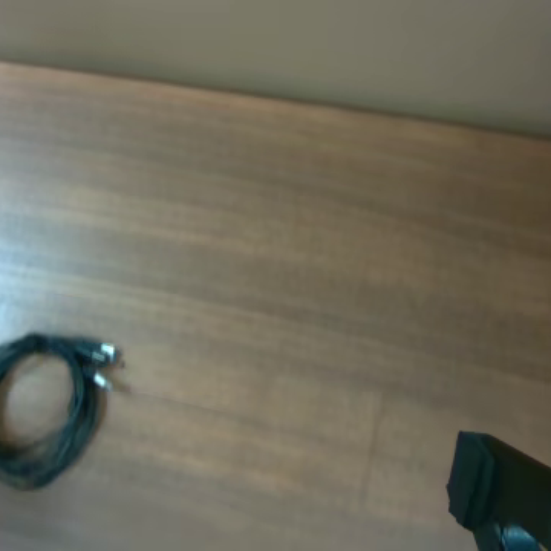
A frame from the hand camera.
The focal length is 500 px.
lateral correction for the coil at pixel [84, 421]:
Left.
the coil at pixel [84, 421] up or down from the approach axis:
Down.
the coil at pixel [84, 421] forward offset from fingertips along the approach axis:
27.3 cm.
